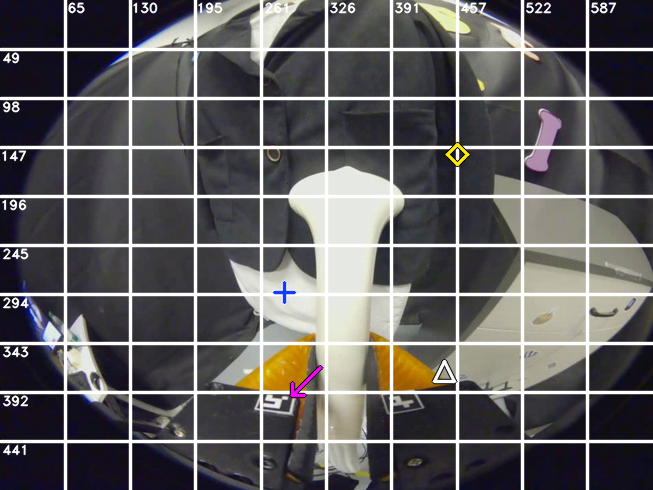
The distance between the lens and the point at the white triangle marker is 33.9 centimeters.
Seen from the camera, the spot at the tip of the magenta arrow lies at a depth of 6.2 centimeters.
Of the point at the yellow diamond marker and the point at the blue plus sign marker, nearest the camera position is the point at the yellow diamond marker.
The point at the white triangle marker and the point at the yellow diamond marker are 46.5 centimeters apart.
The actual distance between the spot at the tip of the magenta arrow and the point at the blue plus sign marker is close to 28.3 centimeters.
